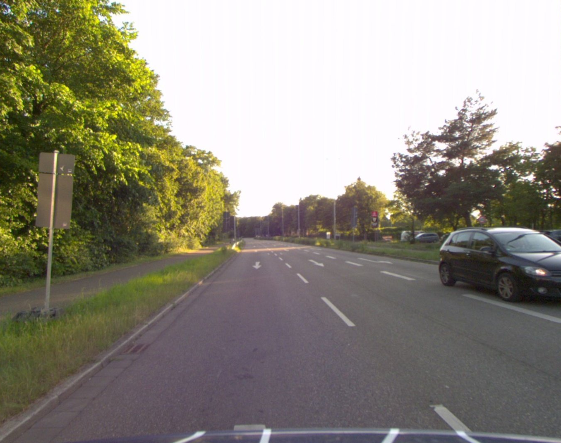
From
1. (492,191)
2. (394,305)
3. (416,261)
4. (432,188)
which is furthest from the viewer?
(432,188)

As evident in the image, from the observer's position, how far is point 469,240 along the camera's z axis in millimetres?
9639

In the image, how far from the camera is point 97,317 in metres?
7.03

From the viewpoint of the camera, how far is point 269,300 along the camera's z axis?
979 centimetres

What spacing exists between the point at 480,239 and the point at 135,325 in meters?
8.05

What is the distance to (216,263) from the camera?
2040cm

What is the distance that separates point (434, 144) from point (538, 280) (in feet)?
112

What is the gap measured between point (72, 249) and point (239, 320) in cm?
1053

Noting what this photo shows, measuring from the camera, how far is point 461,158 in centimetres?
3654

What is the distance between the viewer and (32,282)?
483 inches

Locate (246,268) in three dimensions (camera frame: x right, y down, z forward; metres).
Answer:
(-1.80, 2.48, 19.40)

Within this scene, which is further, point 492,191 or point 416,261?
point 492,191

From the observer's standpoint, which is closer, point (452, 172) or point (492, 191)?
point (492, 191)

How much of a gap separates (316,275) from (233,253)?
61.0ft

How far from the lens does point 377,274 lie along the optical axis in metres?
15.0

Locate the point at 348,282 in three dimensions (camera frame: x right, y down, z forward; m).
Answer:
(2.30, 2.09, 12.78)

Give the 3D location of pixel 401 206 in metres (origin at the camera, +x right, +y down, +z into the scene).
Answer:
(16.35, -1.89, 52.24)

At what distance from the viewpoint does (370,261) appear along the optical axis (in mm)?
21192

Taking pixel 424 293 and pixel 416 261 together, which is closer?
pixel 424 293

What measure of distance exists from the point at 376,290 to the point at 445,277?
6.13 feet

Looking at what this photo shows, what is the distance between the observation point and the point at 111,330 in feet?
19.3

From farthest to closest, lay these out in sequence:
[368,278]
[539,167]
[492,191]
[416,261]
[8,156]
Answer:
[539,167], [492,191], [416,261], [368,278], [8,156]

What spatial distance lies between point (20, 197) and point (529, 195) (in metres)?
56.4
